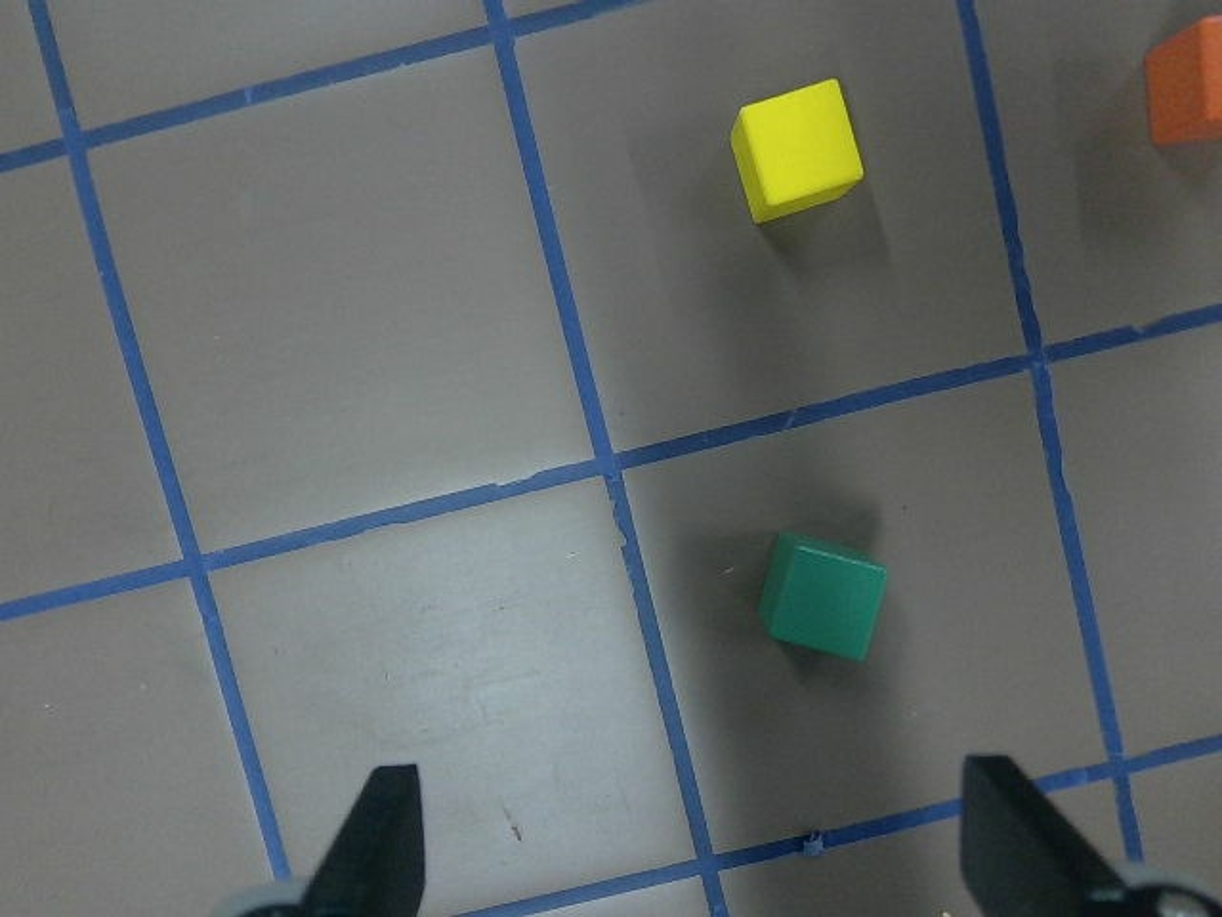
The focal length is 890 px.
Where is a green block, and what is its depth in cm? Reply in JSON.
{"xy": [827, 597], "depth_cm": 44.6}
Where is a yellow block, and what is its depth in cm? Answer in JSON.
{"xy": [795, 151], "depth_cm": 42.8}
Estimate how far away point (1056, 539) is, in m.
0.497
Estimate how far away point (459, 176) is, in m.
0.472
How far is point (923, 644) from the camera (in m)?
0.505
